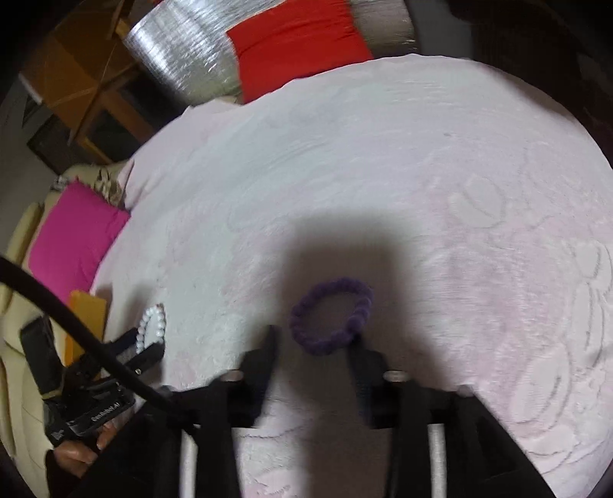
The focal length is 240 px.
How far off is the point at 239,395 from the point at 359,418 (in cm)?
7.7

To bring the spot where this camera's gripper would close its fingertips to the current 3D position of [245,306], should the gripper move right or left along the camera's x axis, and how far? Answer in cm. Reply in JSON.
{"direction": "left", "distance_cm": 5.1}

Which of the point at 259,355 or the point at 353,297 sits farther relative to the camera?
the point at 353,297

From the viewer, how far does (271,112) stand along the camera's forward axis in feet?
1.158

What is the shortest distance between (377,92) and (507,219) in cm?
25.8

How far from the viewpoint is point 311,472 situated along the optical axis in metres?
0.103

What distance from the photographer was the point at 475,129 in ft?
0.533

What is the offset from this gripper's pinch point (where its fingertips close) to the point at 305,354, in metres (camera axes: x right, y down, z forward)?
(-0.004, 0.016, 0.012)

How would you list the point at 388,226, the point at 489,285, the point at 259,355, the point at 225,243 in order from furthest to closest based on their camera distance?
the point at 225,243 → the point at 388,226 → the point at 489,285 → the point at 259,355

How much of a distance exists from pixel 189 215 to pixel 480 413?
0.343 metres

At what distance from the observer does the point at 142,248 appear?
0.330 m

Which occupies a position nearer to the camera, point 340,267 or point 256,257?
point 340,267

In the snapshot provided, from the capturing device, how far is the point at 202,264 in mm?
222

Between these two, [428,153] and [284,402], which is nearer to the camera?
[284,402]

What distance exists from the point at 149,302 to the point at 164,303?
42 mm

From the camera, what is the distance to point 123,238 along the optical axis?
43.5cm

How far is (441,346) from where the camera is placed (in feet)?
0.369

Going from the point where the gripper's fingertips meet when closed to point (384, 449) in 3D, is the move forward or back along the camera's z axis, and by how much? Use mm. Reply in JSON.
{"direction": "back", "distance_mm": 32}

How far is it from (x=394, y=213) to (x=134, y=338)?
1.019 feet

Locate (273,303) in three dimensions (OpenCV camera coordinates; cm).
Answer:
(-2.6, 2.4, 16.8)

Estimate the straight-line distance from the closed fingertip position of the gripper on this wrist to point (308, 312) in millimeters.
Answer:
26

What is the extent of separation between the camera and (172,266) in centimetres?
25.0

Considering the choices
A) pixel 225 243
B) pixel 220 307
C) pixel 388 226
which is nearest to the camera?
pixel 388 226

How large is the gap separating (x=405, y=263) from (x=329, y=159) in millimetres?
133

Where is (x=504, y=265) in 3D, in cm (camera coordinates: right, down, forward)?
(12.4, -0.3, 11.2)

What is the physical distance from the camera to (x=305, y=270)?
169 millimetres

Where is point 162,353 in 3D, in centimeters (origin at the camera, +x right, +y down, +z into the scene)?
(-15.0, 8.5, 19.5)
